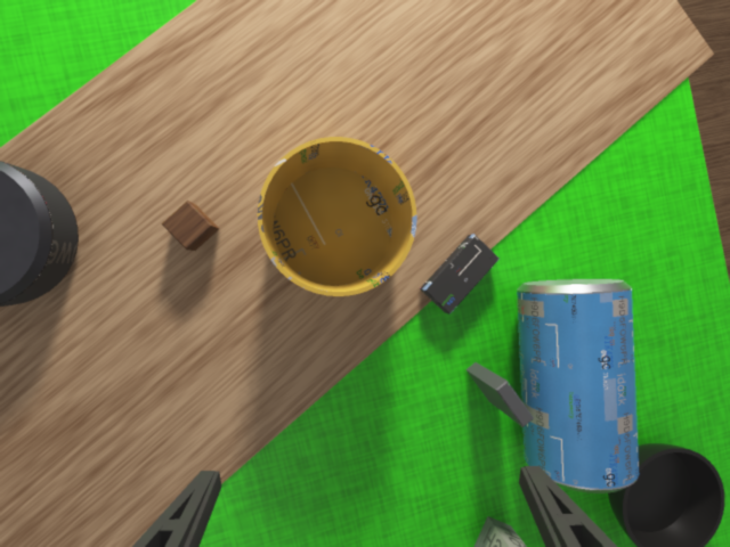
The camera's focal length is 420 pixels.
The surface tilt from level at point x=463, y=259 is 1 deg.
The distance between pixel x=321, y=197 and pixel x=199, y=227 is 8 centimeters.
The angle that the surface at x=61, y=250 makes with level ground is 90 deg.
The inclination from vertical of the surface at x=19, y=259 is 90 deg.
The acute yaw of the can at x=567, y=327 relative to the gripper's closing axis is 88 deg.
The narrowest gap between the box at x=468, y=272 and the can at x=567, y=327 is 2 centimeters.
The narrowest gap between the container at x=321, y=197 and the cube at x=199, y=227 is 3 centimeters.
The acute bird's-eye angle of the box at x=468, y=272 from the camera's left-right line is 47 deg.
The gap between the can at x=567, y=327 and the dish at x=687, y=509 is 2 centimeters.
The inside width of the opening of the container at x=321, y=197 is 8 centimeters.
